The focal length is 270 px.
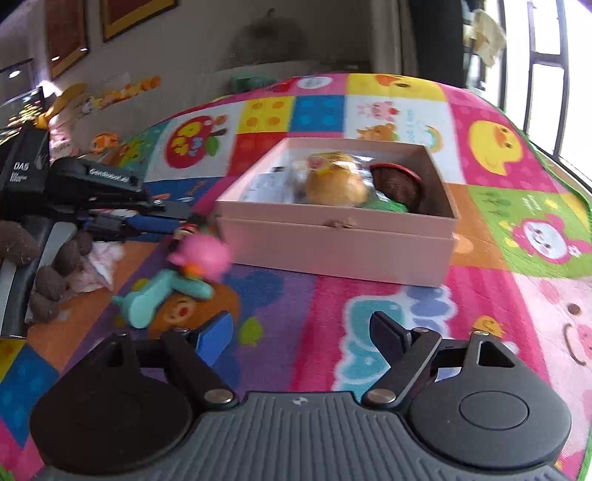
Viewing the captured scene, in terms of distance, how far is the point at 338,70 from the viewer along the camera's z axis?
94.1 centimetres

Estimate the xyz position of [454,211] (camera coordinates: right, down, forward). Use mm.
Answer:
(120, -30, 188)

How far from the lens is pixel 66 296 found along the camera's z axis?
0.237m

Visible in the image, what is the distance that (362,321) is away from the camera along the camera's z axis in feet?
0.656

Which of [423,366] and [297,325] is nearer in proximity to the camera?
[423,366]

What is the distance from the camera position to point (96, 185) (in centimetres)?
16.1

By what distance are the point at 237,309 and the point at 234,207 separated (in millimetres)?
85

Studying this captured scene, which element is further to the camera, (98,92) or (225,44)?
(98,92)

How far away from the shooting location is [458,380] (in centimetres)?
5.5

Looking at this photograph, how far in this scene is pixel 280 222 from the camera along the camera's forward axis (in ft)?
0.722

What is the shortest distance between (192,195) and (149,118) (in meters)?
1.224

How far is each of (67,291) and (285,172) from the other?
0.297 m

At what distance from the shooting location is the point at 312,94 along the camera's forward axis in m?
0.475

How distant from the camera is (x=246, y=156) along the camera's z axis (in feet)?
1.508

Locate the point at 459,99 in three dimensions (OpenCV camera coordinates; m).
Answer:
(0.315, -0.297, 0.418)

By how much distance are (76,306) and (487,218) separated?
0.504 m

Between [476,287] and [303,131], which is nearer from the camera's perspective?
[476,287]
